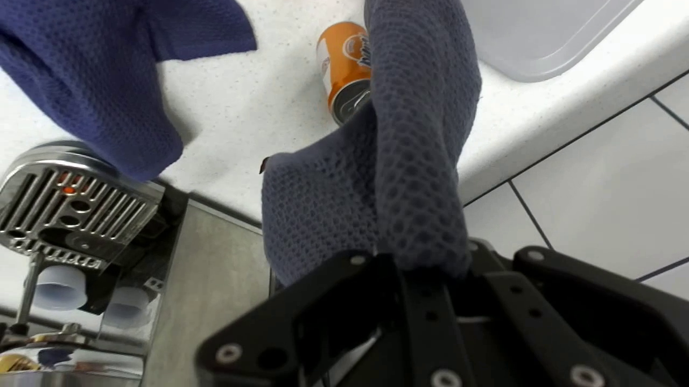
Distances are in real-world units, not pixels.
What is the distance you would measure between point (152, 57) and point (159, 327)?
0.807 ft

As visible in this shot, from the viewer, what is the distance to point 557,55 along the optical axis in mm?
436

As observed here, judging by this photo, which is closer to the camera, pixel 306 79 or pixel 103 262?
pixel 306 79

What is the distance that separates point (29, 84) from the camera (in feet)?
1.01

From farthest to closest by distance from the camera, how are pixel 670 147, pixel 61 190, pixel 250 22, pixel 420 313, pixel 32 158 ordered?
pixel 670 147 > pixel 61 190 > pixel 32 158 > pixel 250 22 > pixel 420 313

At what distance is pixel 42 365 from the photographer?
327 mm

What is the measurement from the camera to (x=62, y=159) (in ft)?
1.29

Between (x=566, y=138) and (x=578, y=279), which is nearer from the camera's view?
(x=578, y=279)

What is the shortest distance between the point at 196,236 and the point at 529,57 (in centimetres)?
42.7

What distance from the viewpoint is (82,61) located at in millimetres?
283

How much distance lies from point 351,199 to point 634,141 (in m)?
0.48

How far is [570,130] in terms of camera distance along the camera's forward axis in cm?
53.1

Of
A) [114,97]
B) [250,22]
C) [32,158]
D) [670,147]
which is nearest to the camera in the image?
[114,97]

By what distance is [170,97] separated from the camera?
0.40m

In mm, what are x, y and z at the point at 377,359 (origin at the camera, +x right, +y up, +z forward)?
(6, -38, 87)

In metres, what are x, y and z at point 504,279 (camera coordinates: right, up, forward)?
(0.041, -0.024, 0.102)

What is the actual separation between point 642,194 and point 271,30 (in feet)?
1.47

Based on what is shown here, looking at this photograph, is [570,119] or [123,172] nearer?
[123,172]

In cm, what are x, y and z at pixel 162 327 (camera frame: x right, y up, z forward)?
(-17.3, -12.9, 36.5)

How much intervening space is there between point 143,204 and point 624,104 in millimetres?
607

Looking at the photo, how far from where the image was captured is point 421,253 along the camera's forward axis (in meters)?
0.11

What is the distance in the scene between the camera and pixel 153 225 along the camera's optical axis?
0.48m

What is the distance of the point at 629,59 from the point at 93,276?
74.0cm
